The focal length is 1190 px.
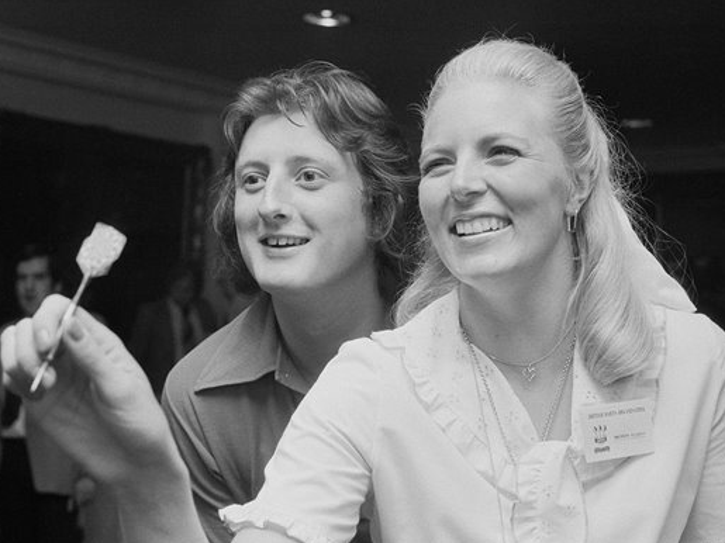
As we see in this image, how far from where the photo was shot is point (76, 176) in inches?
284

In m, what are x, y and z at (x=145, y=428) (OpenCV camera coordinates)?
(-0.21, 0.15, 1.14)

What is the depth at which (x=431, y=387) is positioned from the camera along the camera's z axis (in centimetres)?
167

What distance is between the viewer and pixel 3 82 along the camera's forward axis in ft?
22.7

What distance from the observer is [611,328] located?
172 centimetres

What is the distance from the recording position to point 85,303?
19.5 ft

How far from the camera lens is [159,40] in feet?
22.8

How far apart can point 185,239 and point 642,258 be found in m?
6.34

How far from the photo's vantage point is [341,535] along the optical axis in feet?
5.04

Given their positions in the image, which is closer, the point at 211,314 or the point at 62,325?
the point at 62,325

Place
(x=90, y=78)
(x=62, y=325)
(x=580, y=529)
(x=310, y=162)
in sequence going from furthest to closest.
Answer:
(x=90, y=78)
(x=310, y=162)
(x=580, y=529)
(x=62, y=325)

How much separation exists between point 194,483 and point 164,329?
4.49 meters

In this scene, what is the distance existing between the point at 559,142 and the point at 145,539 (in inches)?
32.9

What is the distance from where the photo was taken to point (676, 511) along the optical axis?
1.65 meters

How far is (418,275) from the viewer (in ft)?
6.56

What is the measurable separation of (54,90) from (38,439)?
3.16 meters

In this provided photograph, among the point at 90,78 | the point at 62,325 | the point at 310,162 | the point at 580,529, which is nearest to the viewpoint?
the point at 62,325

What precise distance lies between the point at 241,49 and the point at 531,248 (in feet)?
18.7

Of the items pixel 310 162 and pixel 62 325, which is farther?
pixel 310 162

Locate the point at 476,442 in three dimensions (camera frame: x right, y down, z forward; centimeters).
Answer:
(16, 24, 165)

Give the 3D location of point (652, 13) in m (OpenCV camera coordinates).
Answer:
(1.49, -1.32, 6.07)

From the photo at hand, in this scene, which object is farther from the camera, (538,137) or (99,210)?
(99,210)

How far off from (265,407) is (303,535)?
686 mm
